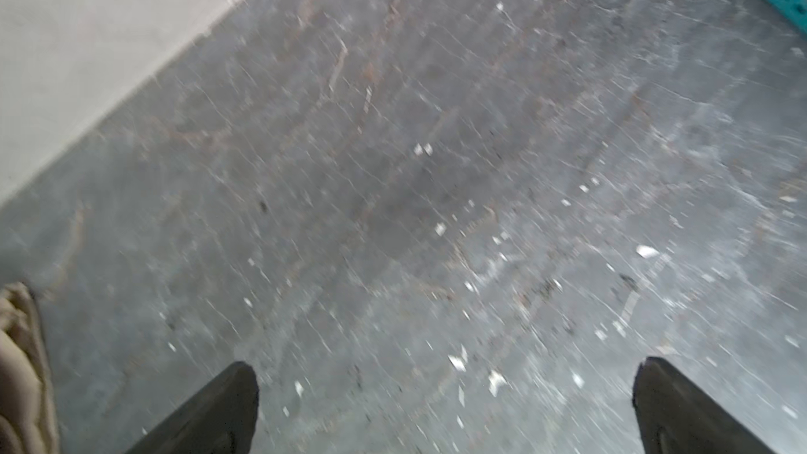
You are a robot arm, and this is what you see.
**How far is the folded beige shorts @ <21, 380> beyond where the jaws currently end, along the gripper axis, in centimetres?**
15.6 cm in the pointing direction.

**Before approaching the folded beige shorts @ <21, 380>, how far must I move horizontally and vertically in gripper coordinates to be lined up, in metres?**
It's 0.347 m left and 0.199 m down in the gripper's frame.

